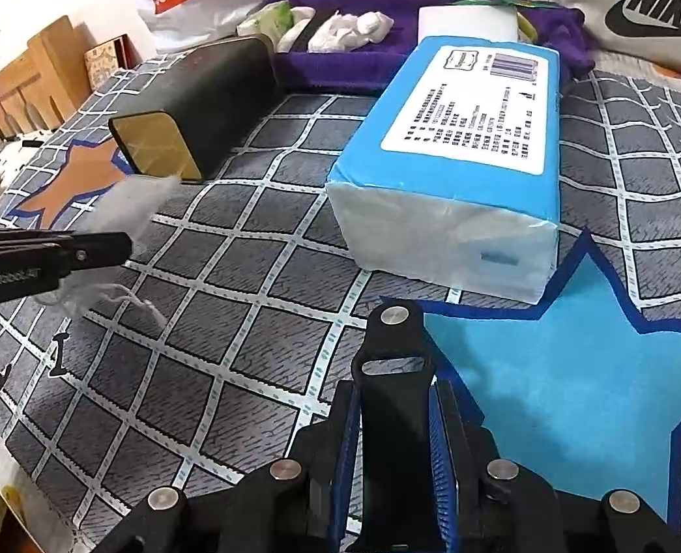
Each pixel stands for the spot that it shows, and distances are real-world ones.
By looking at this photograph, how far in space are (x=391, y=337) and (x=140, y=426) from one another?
12.7 centimetres

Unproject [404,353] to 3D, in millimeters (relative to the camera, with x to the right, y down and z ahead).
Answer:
(21, 25, 129)

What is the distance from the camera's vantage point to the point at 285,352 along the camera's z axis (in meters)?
0.171

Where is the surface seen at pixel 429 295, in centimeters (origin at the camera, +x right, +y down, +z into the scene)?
(3.9, 0.8, 17.5)

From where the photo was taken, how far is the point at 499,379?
0.143 m

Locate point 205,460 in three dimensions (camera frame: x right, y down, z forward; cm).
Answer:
(-5.9, 7.6, 15.0)

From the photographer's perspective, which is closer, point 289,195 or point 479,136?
point 479,136

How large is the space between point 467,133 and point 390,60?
0.150 meters

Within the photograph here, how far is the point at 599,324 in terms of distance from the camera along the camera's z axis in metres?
0.145

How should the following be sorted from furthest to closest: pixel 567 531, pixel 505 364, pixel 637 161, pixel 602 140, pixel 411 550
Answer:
pixel 602 140, pixel 637 161, pixel 505 364, pixel 411 550, pixel 567 531

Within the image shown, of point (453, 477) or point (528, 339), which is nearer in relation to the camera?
point (453, 477)

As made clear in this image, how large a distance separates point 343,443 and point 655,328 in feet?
0.471

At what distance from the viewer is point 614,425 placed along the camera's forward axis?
0.383 feet

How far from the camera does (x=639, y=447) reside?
10.8 cm

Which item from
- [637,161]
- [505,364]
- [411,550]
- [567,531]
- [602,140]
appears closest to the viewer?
[567,531]

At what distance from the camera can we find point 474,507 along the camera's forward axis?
0.062 meters

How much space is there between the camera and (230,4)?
1.384 ft

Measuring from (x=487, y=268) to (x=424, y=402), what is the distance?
67 mm

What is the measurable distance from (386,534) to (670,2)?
1.623ft

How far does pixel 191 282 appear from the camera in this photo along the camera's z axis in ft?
0.686

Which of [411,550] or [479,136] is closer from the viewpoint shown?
[411,550]

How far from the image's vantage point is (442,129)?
15.4cm

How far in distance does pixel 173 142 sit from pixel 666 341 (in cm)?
29.8
